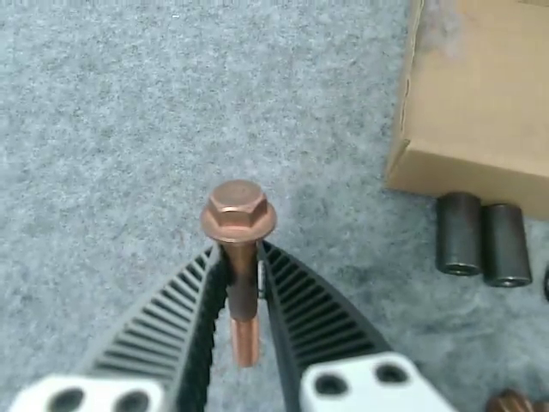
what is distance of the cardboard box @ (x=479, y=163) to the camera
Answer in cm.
The camera is 14.9 cm from the cardboard box @ (x=479, y=163).
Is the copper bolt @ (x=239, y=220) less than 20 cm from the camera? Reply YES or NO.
YES
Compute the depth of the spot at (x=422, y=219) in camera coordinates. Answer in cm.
Its depth is about 18.5 cm.
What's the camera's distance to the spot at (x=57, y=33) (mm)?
Looks like 253 mm.
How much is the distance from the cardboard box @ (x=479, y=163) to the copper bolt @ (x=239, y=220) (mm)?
The distance is about 100 mm.
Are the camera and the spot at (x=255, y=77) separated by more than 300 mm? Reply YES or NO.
NO
